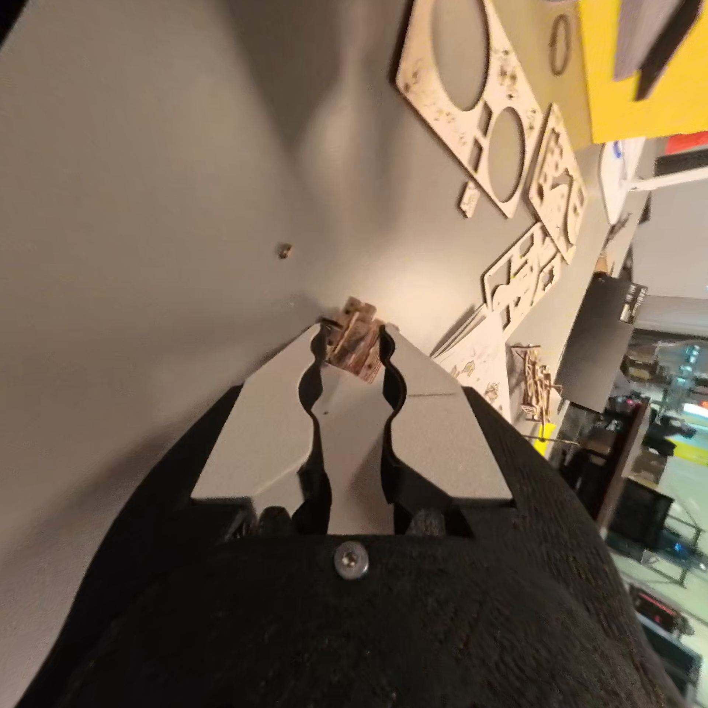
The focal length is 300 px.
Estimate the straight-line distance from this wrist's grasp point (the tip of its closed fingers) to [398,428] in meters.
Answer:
0.082

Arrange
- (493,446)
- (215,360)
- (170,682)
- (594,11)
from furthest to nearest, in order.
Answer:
(594,11) → (215,360) → (493,446) → (170,682)

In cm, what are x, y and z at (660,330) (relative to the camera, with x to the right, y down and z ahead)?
(392.6, -30.0, 380.8)

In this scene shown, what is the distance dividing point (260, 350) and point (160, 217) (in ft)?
0.213

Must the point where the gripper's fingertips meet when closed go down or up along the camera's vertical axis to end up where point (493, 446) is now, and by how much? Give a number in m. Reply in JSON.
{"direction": "down", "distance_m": 0.037}

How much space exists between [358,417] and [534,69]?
31.5 cm

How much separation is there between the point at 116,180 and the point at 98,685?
125 mm

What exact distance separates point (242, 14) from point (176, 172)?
64 mm

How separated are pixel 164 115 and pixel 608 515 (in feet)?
8.171

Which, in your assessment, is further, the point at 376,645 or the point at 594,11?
the point at 594,11

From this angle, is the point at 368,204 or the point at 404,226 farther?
the point at 404,226

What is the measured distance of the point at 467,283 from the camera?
0.251 metres

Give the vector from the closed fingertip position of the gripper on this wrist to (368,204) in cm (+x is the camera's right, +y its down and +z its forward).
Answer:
(0.8, -7.0, 1.4)

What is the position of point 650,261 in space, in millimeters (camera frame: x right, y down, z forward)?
(3610, -1130, 3619)

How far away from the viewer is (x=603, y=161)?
394 millimetres

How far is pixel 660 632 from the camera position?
138.3cm

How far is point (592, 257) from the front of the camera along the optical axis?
18.52 inches

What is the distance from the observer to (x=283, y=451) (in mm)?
74

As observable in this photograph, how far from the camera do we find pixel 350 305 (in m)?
0.168

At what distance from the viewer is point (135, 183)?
0.102 meters

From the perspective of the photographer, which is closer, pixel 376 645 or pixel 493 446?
pixel 376 645

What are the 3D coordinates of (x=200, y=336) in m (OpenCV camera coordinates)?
(-0.065, -0.007, 0.126)

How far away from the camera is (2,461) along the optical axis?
9.6 centimetres

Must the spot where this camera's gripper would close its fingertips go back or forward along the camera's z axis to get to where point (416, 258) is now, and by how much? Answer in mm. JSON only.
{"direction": "forward", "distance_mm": 50}

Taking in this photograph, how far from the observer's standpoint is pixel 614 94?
308 mm

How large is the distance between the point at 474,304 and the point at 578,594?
0.246m

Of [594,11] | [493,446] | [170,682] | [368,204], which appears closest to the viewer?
[170,682]
